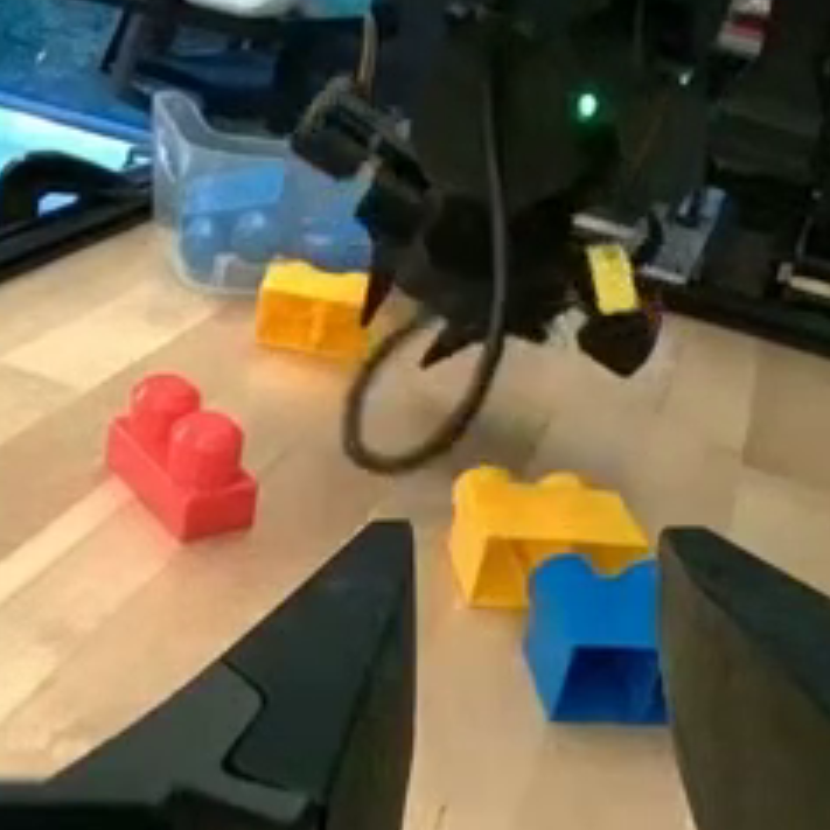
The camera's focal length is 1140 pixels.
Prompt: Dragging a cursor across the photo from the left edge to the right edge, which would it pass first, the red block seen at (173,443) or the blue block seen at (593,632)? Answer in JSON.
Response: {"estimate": "the red block"}

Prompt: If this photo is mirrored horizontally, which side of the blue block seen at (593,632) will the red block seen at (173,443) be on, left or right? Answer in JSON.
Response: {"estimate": "right"}

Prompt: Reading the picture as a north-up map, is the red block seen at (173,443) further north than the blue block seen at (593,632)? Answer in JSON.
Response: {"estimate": "yes"}

